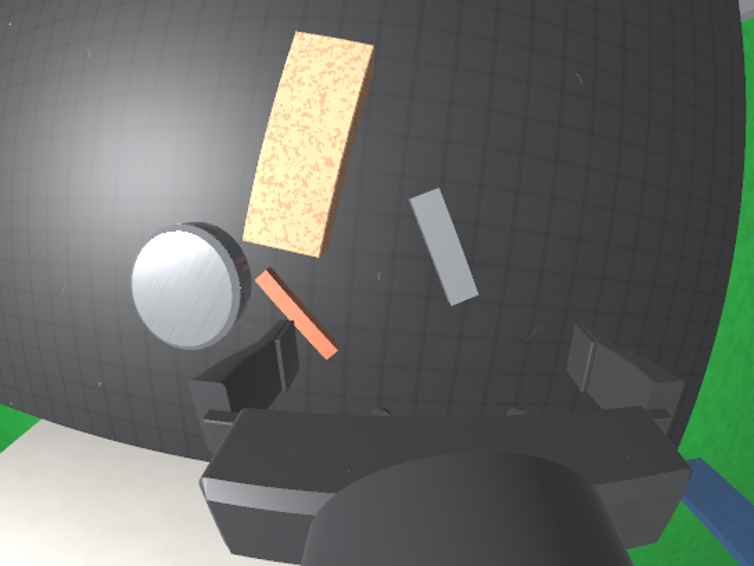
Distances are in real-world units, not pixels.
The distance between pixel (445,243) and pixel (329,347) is 0.106 m.
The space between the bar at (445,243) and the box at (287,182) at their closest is 0.045 m.
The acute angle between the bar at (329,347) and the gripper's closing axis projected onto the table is 50°.
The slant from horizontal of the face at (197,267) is 0°.
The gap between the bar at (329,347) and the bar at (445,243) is 0.084 m.
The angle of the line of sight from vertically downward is 12°.
